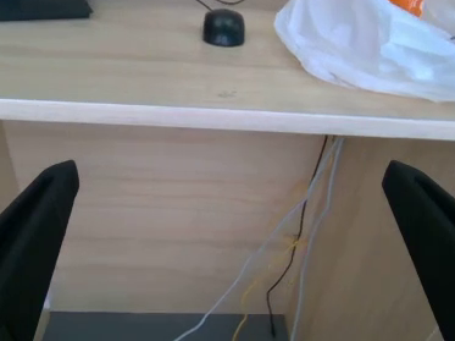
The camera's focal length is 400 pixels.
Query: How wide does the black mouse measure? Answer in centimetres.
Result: 5.0 centimeters
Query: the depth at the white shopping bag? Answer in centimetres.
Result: 30.2 centimeters
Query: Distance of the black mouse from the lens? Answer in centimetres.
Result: 46.9 centimeters
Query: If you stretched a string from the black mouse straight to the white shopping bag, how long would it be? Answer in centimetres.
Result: 23.5 centimeters
